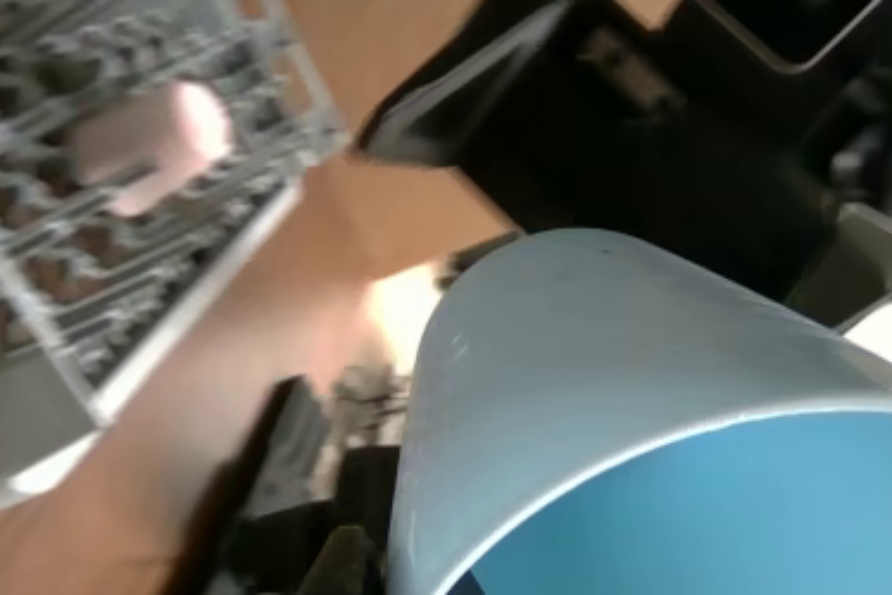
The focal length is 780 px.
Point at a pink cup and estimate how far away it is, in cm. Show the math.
Pixel: (146, 127)
Edges: (84, 185), (223, 103)
Size in pixels = √((223 − 84)² + (185 − 103)²) = 161 px
Physical size ≈ 10.6 cm
Distance from the camera = focal length × physical size / size in pixels = 780 × 10.6 / 161 = 51.4 cm
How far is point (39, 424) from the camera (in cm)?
36.0
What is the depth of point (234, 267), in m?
0.648
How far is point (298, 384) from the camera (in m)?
0.706
